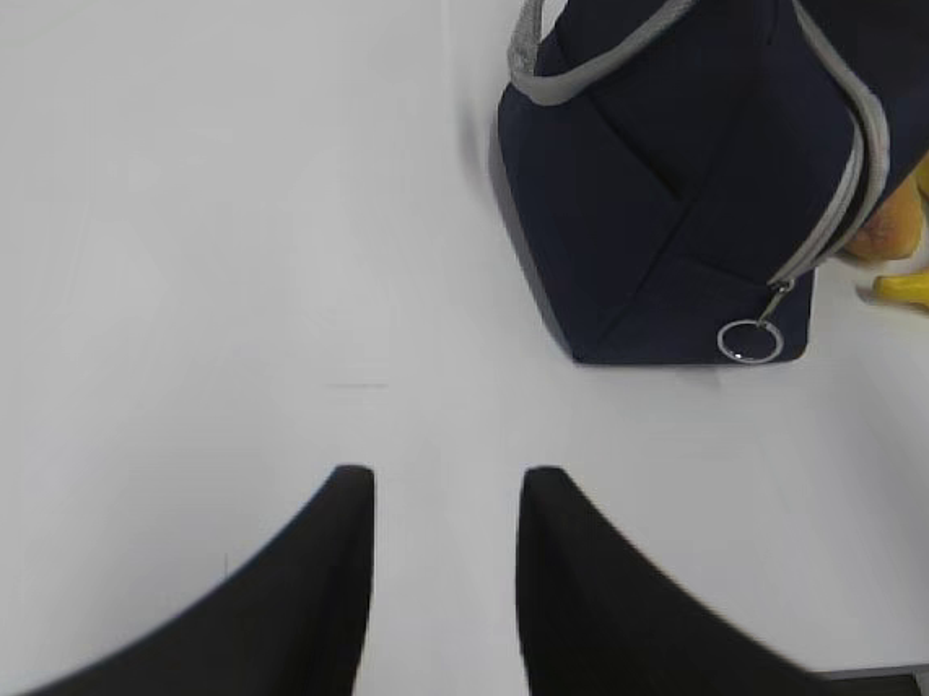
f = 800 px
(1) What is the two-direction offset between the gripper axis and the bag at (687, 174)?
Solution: right by 100mm and up by 26mm
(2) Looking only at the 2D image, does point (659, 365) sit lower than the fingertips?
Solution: no
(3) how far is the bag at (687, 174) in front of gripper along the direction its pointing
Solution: 246mm
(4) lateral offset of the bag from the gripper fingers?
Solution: right by 100mm
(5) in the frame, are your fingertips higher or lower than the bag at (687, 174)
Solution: lower
